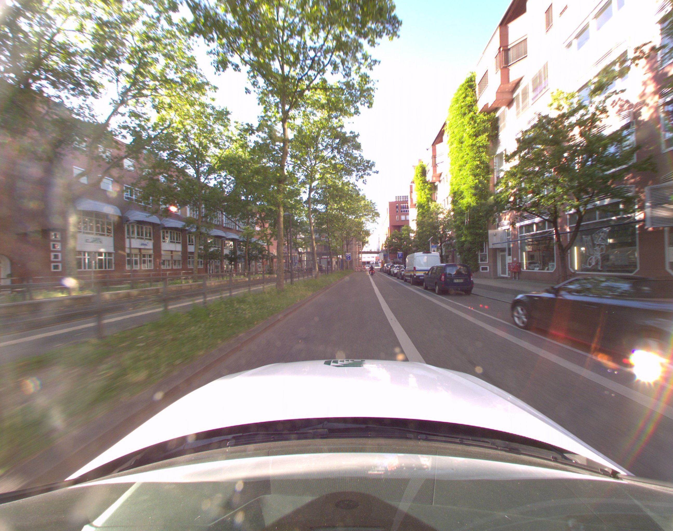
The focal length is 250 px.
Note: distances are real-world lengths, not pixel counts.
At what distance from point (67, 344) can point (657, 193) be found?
1813cm

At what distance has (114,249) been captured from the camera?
30069 mm

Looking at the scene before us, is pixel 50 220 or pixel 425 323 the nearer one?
pixel 425 323

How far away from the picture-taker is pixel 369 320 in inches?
272

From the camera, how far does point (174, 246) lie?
127ft

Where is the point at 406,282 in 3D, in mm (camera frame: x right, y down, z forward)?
(5533, 1552, 21328)

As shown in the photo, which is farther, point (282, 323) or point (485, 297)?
point (485, 297)

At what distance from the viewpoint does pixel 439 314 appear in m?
7.56

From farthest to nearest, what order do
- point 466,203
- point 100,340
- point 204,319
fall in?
point 466,203 → point 204,319 → point 100,340

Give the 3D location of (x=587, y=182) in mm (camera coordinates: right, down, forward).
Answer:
(9486, -3100, 9690)

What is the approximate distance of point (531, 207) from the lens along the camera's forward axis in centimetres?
1418

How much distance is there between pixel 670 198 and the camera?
957cm

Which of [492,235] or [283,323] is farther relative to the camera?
[492,235]

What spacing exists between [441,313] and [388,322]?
2224 mm

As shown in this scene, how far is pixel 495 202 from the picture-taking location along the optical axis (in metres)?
13.8

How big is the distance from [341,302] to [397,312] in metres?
2.70

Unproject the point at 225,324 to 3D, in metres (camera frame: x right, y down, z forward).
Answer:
(-2.66, 1.37, 5.80)

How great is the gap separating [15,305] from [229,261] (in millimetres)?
47869

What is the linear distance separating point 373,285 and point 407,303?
8529 millimetres

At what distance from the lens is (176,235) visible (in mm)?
40727

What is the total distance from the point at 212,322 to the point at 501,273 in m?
25.3

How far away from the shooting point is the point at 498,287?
14568 mm

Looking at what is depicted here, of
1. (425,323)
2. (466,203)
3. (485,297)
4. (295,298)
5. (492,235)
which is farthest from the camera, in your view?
(466,203)
